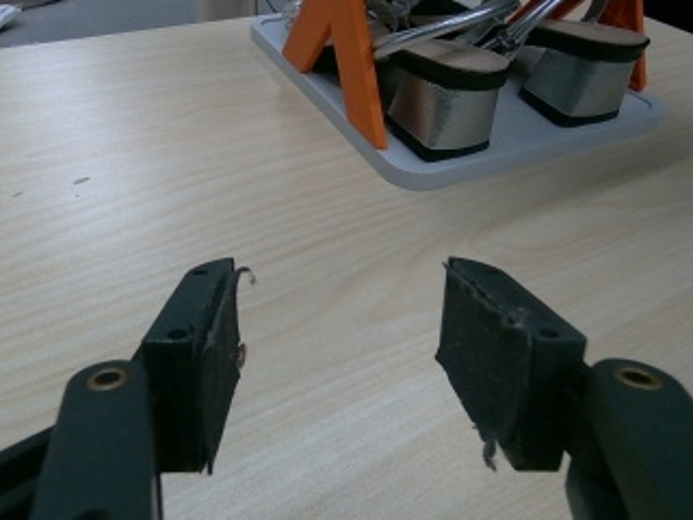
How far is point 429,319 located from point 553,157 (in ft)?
0.564

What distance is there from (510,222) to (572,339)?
0.682 feet

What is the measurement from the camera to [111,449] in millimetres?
53

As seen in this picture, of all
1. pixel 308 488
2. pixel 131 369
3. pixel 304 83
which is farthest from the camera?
pixel 304 83

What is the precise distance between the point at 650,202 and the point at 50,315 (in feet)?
1.094

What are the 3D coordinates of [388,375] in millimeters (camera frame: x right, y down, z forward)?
(16, 47, 192)

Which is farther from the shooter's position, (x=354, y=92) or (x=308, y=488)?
(x=354, y=92)

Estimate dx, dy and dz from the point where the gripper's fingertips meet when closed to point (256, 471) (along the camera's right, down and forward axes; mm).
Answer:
(-30, 65, 45)

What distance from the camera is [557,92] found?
1.071 ft

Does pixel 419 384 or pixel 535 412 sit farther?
pixel 419 384

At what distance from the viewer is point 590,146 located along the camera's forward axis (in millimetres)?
336

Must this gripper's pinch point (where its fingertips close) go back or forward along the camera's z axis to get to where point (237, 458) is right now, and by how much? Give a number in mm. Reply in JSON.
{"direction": "forward", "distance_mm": 47}

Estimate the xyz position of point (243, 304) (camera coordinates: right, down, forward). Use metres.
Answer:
(-0.046, 0.020, 0.207)

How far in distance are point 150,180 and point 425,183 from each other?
158mm

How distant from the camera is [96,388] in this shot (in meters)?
0.064

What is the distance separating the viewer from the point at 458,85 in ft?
0.838

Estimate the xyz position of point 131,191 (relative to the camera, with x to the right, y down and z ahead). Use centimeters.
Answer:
(-11.9, -3.8, 24.9)

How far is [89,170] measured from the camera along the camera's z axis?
0.850 feet

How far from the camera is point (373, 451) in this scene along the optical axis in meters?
0.170

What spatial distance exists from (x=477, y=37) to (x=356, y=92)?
88 mm

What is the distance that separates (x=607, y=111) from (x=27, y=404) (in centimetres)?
37.2

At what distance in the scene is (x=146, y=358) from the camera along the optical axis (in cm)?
7.0

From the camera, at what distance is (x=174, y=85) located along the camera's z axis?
0.336 meters

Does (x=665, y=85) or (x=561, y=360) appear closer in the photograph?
(x=561, y=360)

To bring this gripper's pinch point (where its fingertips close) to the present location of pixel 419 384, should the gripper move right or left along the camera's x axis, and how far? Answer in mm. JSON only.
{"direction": "right", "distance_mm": 30}

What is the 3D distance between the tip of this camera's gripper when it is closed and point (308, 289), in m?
0.106

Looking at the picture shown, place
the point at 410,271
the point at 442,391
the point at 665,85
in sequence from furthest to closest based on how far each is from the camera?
the point at 665,85 > the point at 410,271 > the point at 442,391
